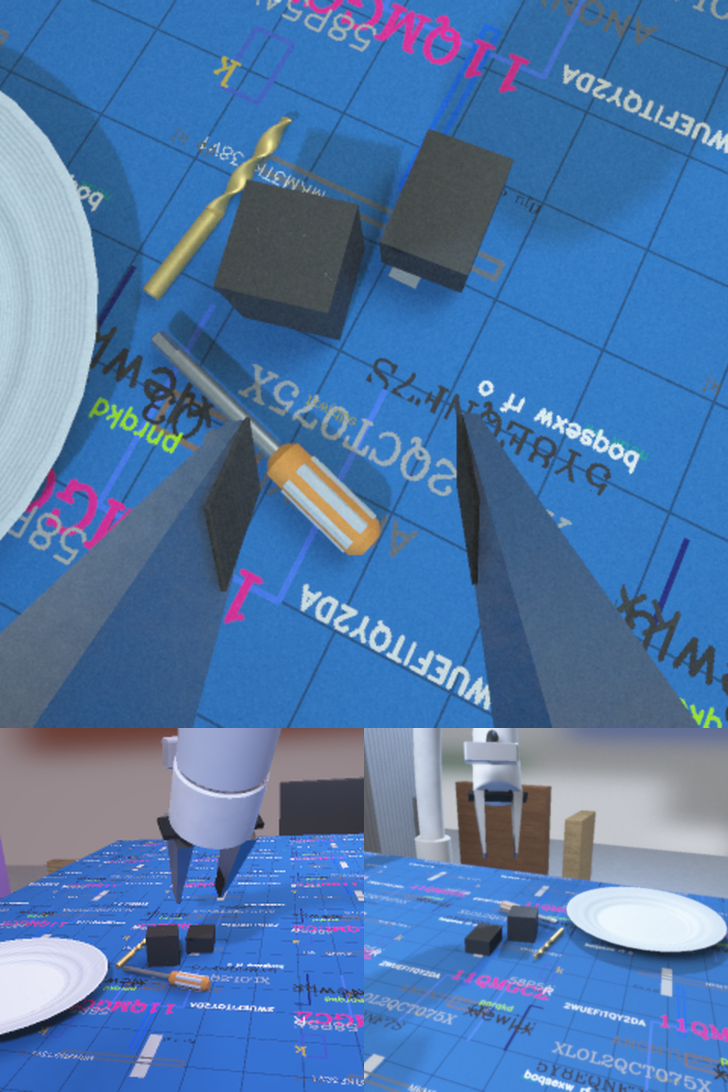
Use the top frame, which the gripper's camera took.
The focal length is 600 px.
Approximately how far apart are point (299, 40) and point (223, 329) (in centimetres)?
12.2

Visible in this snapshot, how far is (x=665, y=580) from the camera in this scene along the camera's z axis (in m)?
0.195

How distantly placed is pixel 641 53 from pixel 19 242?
24.6cm

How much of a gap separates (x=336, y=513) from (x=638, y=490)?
0.104m

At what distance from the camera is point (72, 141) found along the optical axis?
23.9cm

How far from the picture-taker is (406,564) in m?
0.201

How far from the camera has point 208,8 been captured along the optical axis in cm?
24.7

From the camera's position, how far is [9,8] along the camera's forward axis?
0.252m

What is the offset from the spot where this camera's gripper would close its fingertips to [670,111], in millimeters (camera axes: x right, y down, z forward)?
(121, -115, 110)

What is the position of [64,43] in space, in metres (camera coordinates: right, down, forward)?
(-0.120, -0.129, 0.247)

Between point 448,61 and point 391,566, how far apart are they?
7.61 inches

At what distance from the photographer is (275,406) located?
0.703 ft

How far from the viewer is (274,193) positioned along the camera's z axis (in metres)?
0.190

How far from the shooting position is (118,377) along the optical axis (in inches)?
8.65

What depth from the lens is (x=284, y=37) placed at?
242 mm

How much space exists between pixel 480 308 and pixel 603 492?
0.077m

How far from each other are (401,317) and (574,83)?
0.384 feet

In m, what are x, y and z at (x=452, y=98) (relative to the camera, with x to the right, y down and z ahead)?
(0.035, -0.104, 0.233)

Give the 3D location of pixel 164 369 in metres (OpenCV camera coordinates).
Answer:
(-0.071, 0.002, 0.219)
